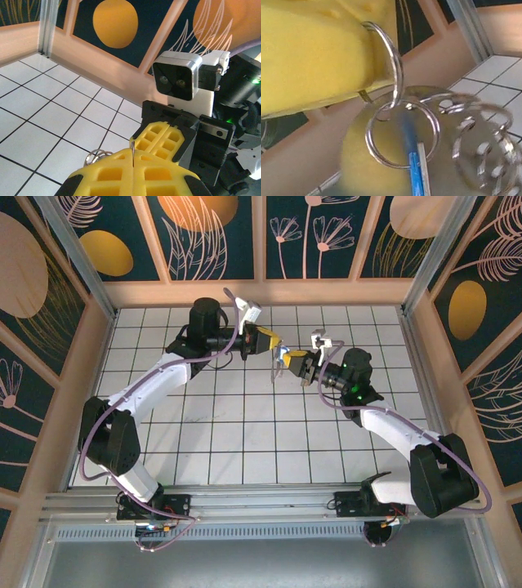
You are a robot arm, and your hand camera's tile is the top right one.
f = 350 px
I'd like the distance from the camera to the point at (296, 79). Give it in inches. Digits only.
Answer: 3.7
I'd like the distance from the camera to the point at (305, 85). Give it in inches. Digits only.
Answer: 3.7
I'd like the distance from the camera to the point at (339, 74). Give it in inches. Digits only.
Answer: 3.6
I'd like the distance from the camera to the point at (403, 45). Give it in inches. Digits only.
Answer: 32.2
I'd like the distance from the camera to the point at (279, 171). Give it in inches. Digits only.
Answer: 29.5
